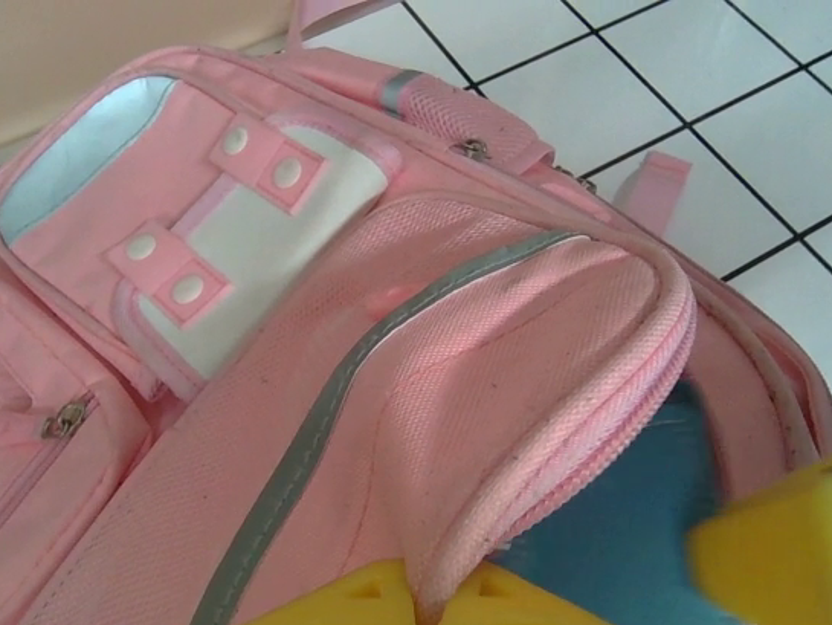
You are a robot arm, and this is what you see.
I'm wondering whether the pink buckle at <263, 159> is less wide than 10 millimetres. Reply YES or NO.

NO.

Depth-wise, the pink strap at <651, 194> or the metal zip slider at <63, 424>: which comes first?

metal zip slider

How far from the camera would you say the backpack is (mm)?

226

